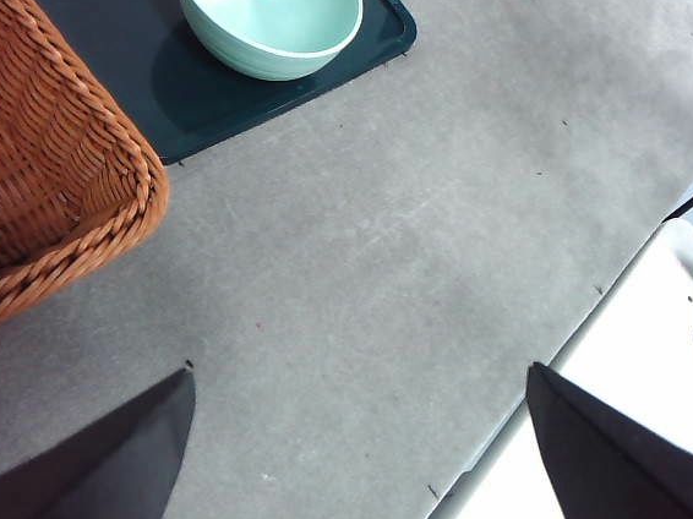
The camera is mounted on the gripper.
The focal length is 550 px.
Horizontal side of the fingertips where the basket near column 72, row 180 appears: left
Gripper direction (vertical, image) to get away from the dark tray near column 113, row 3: down.
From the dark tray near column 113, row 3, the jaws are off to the right as seen in the photo.
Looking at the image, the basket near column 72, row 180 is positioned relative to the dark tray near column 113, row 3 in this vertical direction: down.
